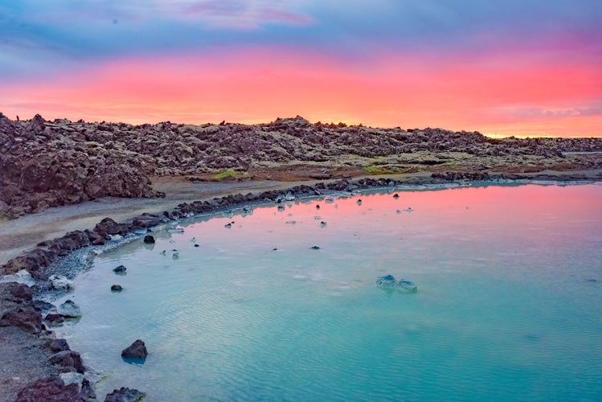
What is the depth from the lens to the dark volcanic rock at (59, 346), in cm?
680.9
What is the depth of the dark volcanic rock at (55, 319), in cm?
835.2
